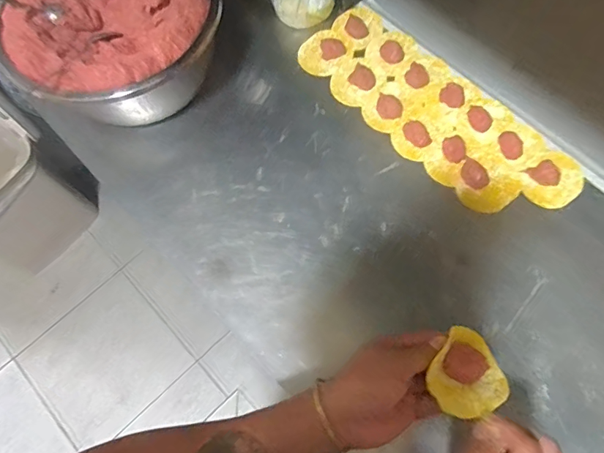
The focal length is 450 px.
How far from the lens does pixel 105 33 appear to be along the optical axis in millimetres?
583

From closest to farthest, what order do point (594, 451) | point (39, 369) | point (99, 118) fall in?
1. point (594, 451)
2. point (99, 118)
3. point (39, 369)

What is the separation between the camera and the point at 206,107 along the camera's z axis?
65.7 cm

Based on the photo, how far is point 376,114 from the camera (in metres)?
0.65

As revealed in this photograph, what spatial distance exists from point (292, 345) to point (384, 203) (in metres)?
0.22

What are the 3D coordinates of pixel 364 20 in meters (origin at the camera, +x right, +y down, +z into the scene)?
(0.100, -0.326, 0.703)

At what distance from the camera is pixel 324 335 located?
22.08 inches

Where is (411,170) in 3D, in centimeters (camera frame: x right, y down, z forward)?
(15.3, -7.8, 61.1)

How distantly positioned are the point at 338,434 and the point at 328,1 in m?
0.59

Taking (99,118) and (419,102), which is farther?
(419,102)

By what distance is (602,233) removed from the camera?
22.17 inches

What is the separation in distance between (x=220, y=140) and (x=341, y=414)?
40.5cm

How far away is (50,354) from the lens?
133.0 cm

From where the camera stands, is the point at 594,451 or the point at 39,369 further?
the point at 39,369

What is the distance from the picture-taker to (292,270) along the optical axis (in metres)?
0.57

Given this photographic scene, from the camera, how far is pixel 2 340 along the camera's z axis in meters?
1.47

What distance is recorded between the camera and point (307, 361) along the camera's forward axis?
0.55 m

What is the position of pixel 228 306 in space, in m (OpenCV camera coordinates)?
(-0.090, 0.099, 0.554)

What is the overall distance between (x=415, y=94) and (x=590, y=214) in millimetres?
288

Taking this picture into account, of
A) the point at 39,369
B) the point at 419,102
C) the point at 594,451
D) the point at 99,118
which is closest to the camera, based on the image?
the point at 594,451

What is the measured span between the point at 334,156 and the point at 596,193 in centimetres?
35.3

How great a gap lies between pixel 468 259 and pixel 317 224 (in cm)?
20.1

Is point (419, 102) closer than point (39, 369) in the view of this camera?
Yes
